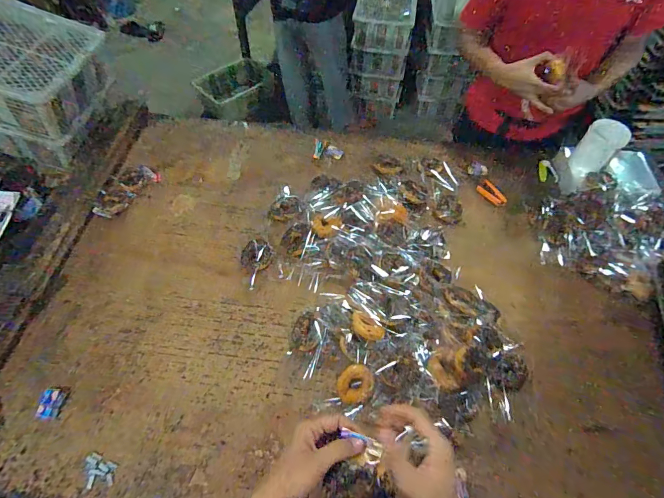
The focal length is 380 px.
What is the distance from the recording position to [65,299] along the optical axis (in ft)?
3.126

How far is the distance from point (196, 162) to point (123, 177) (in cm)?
21.5

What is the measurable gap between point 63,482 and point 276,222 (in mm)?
743

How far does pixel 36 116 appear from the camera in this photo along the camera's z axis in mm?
973

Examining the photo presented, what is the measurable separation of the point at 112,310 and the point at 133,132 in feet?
1.896

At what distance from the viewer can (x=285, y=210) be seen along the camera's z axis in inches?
43.58

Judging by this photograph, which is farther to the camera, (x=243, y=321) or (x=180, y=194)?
(x=180, y=194)

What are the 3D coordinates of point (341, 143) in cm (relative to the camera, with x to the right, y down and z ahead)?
(3.3, -36.1, 129.7)

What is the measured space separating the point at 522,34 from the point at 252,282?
1.050 metres

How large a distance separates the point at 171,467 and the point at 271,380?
257 millimetres

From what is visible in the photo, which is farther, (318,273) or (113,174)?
(113,174)

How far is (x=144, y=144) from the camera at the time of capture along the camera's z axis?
120.0cm

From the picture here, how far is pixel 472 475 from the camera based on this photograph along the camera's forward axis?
2.488 ft

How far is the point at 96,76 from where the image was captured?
1083 mm

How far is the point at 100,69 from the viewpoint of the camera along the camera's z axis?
44.08 inches

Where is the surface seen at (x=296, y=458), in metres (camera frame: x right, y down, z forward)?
(-0.041, 0.239, 0.432)

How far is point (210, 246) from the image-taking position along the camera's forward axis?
1.060m

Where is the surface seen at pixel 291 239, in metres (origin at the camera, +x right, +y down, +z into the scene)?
(-0.111, -0.026, 1.049)

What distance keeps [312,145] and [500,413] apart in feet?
3.088

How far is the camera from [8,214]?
92.8 centimetres

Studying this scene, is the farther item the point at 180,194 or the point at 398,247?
the point at 180,194
